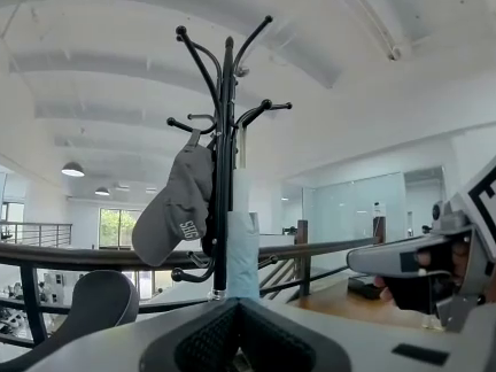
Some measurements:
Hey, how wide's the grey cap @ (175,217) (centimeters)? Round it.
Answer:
10cm
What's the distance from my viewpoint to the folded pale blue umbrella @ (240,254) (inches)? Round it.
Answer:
12in
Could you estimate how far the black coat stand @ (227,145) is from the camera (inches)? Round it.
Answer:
15in
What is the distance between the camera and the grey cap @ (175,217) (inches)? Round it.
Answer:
12in
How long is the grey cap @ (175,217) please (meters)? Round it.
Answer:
0.25m
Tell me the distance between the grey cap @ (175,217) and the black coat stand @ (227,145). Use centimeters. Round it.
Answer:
20cm
